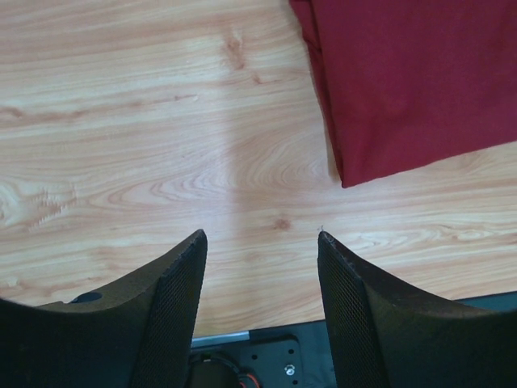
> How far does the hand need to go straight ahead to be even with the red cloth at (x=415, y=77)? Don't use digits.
twenty centimetres
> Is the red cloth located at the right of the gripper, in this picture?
yes
